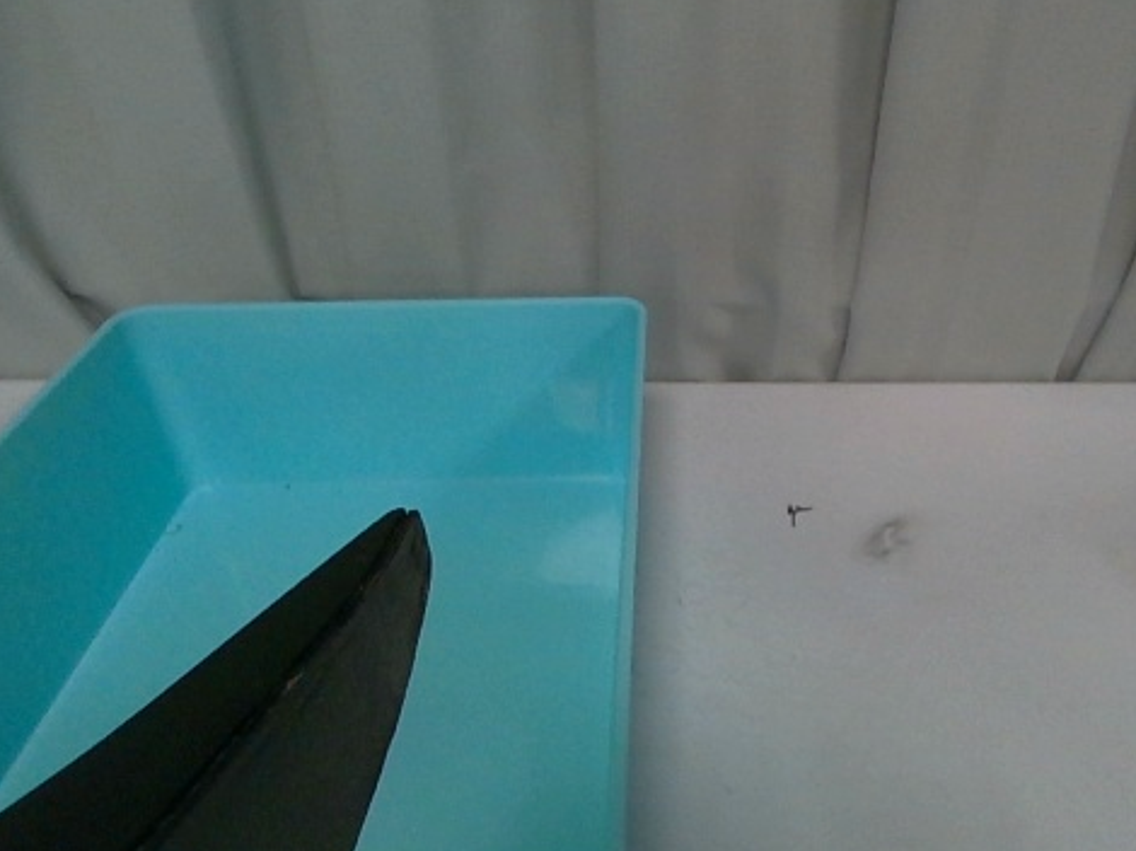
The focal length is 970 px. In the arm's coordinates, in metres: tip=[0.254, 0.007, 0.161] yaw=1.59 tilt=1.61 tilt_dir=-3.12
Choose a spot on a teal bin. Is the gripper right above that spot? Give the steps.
Teal bin: at (632, 448)
Going straight down, the gripper lands: below the image
Error right in the image: about -0.037 m
Error up in the image: about 0.222 m
Image right, in the arm's axes = (cos(yaw), sin(yaw)) = (cos(1.59), sin(1.59)) = (-0.019, 1.000)
Image up, in the arm's axes = (-sin(yaw), cos(yaw)) = (-1.000, -0.019)
Move = error right * image right + error up * image up = -0.037 * (-0.019, 1.000) + 0.222 * (-1.000, -0.019) = (-0.221, -0.041) m
Target = tip + move = (0.254, 0.007) + (-0.221, -0.041) = (0.033, -0.034) m
Length of the move = sqrt((-0.221)^2 + (-0.041)^2) = 0.225 m
Lined up (within 0.02 m)? 0.225 >= 0.02, so no
